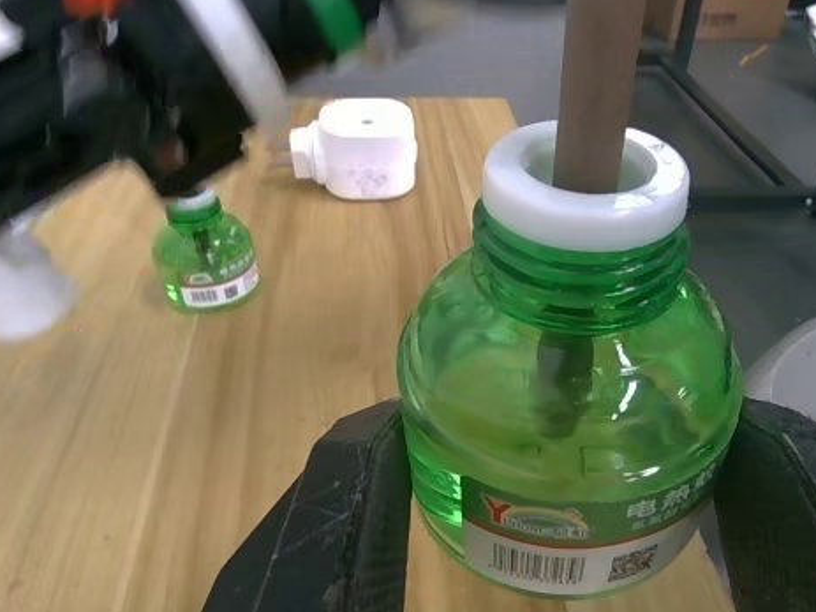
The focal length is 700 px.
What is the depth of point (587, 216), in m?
0.067
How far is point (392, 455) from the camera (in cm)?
8.4
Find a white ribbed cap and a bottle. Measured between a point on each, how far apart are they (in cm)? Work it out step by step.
White ribbed cap: at (633, 217), depth ~ 6.7 cm
Bottle: at (570, 373), depth ~ 7.5 cm
Offset in the image plane ~ 1.6 cm
Depth offset = 7.5 - 6.7 = 0.8 cm
Total distance = sqrt(offset in the image plane**2 + depth offset**2) = sqrt(1.6**2 + 0.8**2) = 1.8 cm
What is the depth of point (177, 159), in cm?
18.0
